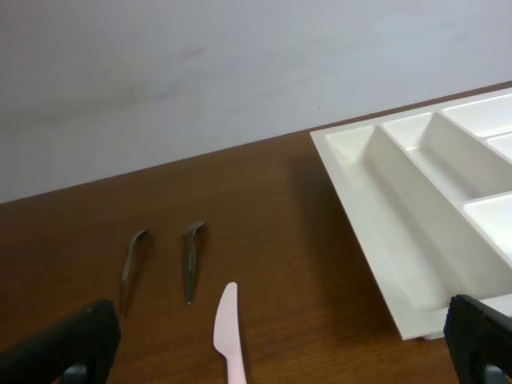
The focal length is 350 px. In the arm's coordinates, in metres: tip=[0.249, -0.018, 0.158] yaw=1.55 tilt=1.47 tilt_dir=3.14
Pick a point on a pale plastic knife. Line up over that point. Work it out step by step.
Pale plastic knife: at (225, 334)
Spot straight below the gripper: below the picture
Gap right in the picture ≈ -0.080 m
Gap up in the picture ≈ 0.120 m
Picture right, in the arm's axes = (cos(yaw), sin(yaw)) = (cos(1.55), sin(1.55)) = (0.021, 1.000)
Picture up, in the arm's axes = (-sin(yaw), cos(yaw)) = (-1.000, 0.021)
Move = gap right × picture right + gap up × picture up = -0.080 × (0.021, 1.000) + 0.120 × (-1.000, 0.021) = (-0.122, -0.077) m
Goal = tip + move = (0.249, -0.018) + (-0.122, -0.077) = (0.127, -0.095) m
Distance to move = √((-0.122)² + (-0.077)²) = 0.144 m
Lined up before moving (within 0.02 m)? 0.144 ≥ 0.02, so no
